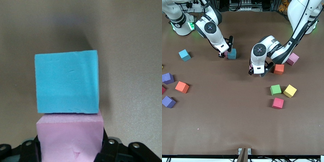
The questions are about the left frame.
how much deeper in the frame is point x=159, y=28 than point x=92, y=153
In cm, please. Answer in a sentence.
Taking point x=92, y=153 as the reference, point x=159, y=28 is farther away by 5.1 cm.

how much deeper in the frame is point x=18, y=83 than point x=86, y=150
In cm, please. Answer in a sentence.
Taking point x=86, y=150 as the reference, point x=18, y=83 is farther away by 8.3 cm.

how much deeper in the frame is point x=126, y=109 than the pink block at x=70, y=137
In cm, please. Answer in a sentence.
Taking the pink block at x=70, y=137 as the reference, point x=126, y=109 is farther away by 6.5 cm.

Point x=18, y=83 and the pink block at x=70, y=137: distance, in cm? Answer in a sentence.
The distance separating point x=18, y=83 and the pink block at x=70, y=137 is roughly 12.7 cm.

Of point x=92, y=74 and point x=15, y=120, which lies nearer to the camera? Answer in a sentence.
Of the two, point x=92, y=74 and point x=15, y=120, the one nearest the camera is point x=92, y=74.

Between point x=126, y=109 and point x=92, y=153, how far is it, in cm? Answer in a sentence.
The distance from point x=92, y=153 to point x=126, y=109 is 8.4 cm.

